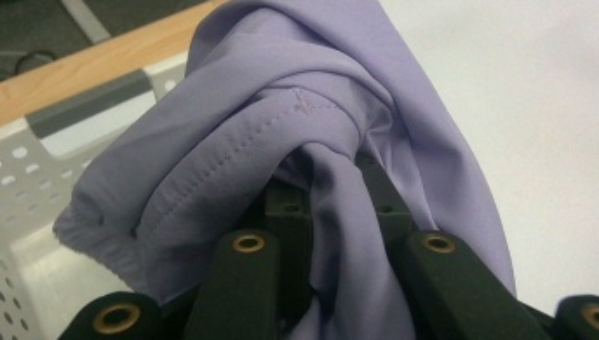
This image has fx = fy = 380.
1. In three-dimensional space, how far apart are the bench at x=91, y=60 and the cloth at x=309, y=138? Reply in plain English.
About 16.2 inches, straight-line.
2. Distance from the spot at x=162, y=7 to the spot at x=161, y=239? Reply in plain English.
64.3 inches
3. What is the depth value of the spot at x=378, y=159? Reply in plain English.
It's about 4.2 inches away.
